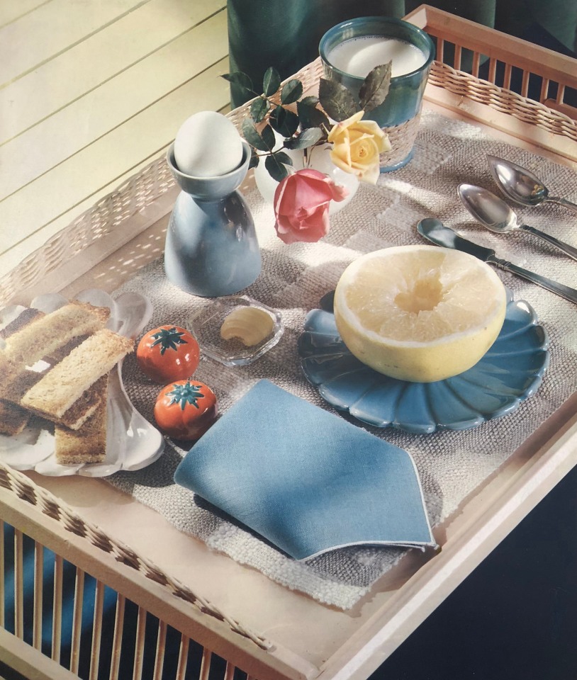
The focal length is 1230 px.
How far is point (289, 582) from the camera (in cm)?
68.5
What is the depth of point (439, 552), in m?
0.693
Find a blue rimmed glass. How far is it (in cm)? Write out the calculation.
Position in the image: (400, 88)
Edges: (364, 16), (411, 156)
Apparent size = sqrt((411 - 364)**2 + (156 - 16)**2) = 148 px
True size ~ 10.5 cm
Distance = focal length * true size / apparent size = 1230 * 10.5 / 148 = 87.3 cm
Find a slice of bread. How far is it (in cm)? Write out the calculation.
Position in the image: (76, 374)
Edges: (30, 409), (122, 336)
Apparent size = sqrt((122 - 30)**2 + (409 - 336)**2) = 117 px
True size ~ 7.3 cm
Distance = focal length * true size / apparent size = 1230 * 7.3 / 117 = 76.7 cm
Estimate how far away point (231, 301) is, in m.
0.825
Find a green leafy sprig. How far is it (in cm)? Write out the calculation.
Position in the image: (300, 113)
Edges: (243, 132), (389, 83)
Apparent size = sqrt((389 - 243)**2 + (132 - 83)**2) = 154 px
True size ~ 10.0 cm
Distance = focal length * true size / apparent size = 1230 * 10.0 / 154 = 79.9 cm
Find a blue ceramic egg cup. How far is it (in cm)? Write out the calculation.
Position in the image: (211, 234)
Edges: (210, 177), (213, 296)
Apparent size = sqrt((213 - 210)**2 + (296 - 177)**2) = 119 px
True size ~ 7.8 cm
Distance = focal length * true size / apparent size = 1230 * 7.8 / 119 = 80.6 cm
